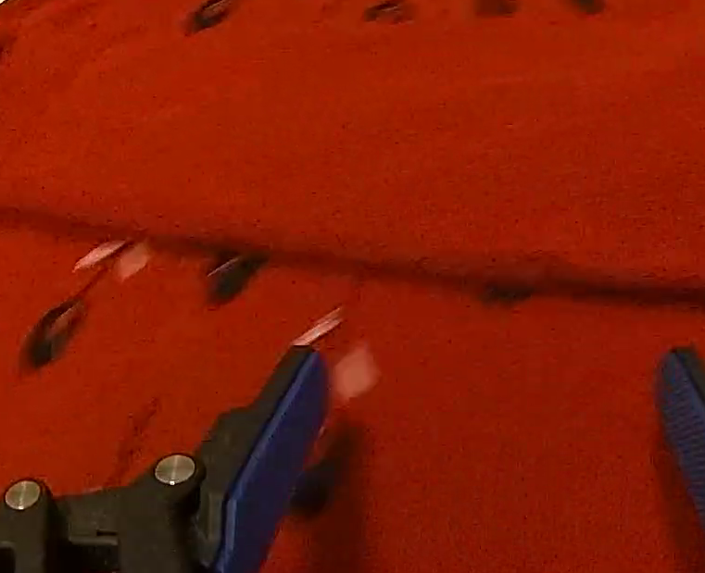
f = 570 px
the spot at <6, 197> depth beyond the spot at <313, 543>: 0.065 m
closer one (the spot at <250, 274>, the spot at <120, 481>): the spot at <120, 481>
depth reading for the spot at <230, 482>: 0.079 m
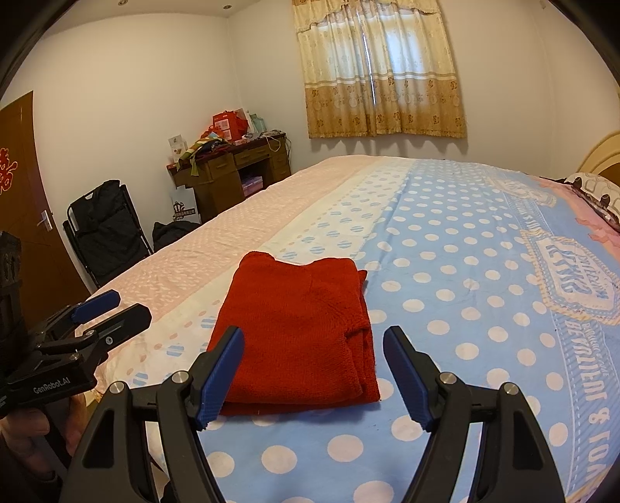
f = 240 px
the spot at <269, 96> depth beyond the spot at <283, 221>: 1.422 m
closer one (the spot at <316, 378>, the spot at <170, 171>): the spot at <316, 378>
depth reading for the spot at <378, 107>: 1.620 m
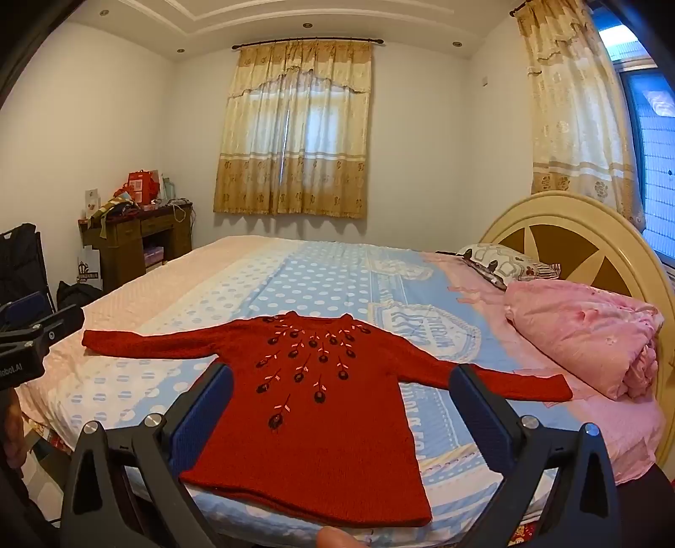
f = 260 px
closer one (the spot at <320, 350>, the spot at <389, 158>): the spot at <320, 350>
depth reading for the spot at <357, 194>: 2.125 m
